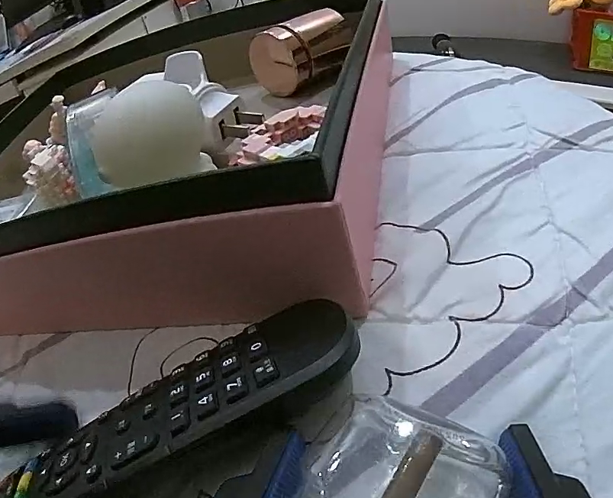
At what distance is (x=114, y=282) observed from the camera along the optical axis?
154mm

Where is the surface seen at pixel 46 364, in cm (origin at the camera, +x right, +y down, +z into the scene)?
(-11.3, 4.3, 17.5)

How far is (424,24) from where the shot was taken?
1192 mm

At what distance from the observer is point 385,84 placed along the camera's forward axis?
24.5 centimetres

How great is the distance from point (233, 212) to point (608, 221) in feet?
0.43

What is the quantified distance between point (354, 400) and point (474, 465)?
3.9cm

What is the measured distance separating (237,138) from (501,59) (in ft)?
3.31

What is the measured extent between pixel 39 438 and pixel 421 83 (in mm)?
261

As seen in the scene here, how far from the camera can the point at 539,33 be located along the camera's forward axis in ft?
3.52

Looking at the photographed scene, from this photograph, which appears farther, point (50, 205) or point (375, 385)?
point (50, 205)

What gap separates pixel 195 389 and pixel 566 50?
4.104ft

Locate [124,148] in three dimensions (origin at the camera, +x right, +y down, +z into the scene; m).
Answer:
(-0.067, -0.038, 0.160)

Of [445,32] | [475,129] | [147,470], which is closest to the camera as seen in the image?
[147,470]

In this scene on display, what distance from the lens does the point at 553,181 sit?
172 millimetres

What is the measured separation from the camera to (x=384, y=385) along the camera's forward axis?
0.13 m

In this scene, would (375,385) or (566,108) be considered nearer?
(375,385)

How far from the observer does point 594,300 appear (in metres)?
0.13

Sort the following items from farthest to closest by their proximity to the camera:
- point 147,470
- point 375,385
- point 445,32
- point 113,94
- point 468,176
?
point 445,32
point 113,94
point 468,176
point 375,385
point 147,470

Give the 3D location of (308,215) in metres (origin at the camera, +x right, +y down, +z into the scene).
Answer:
(0.000, -0.009, 0.124)

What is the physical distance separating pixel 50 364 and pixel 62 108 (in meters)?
0.17

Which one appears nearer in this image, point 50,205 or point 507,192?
point 507,192

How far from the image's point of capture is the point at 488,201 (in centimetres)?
17.3

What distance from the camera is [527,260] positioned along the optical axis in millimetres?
146
